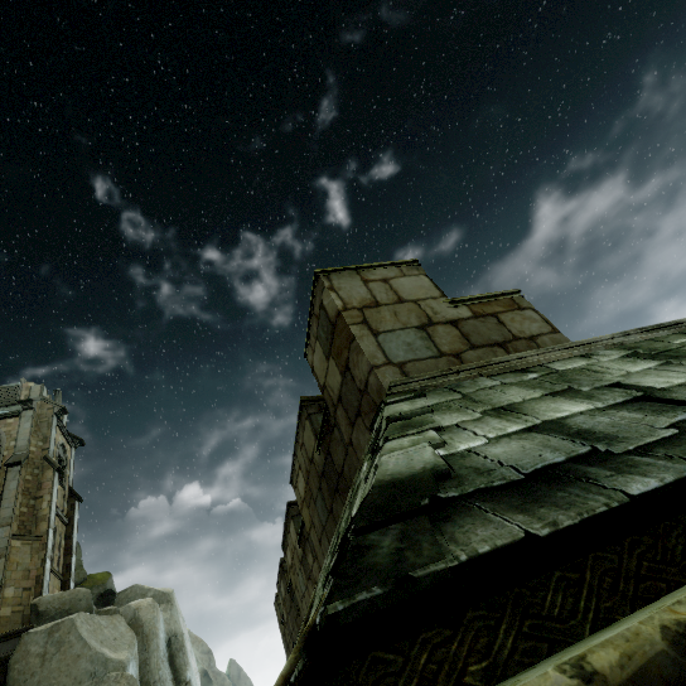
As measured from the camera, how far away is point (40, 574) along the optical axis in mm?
20277

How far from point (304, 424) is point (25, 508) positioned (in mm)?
25129

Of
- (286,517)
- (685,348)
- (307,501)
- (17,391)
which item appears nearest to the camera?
(685,348)

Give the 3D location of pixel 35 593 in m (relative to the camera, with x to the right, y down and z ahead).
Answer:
(-15.73, 12.82, 19.67)

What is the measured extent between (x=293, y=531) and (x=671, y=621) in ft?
28.0

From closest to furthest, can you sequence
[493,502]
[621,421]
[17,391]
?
[493,502]
[621,421]
[17,391]

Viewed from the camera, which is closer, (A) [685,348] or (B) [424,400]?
(B) [424,400]

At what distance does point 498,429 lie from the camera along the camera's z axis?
87.6 inches

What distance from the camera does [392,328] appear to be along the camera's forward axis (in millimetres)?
4008

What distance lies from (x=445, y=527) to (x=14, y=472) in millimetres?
29676

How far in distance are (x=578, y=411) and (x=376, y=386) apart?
1.56 meters

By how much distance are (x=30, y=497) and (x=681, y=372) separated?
98.3 feet

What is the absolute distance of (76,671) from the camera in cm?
1634

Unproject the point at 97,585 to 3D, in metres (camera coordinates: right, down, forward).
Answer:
(-16.99, 16.80, 26.85)

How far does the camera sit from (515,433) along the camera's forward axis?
2179mm

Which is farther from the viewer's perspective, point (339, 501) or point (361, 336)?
point (339, 501)

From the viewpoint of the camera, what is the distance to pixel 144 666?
20.4 metres

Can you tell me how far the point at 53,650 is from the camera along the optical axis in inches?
658

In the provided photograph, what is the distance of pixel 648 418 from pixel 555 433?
47 centimetres

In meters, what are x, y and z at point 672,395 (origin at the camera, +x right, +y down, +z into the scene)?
(1.91, 0.30, 2.47)

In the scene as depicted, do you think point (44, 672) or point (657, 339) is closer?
point (657, 339)

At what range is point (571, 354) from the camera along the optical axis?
3582mm

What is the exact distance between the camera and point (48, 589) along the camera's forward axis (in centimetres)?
2042
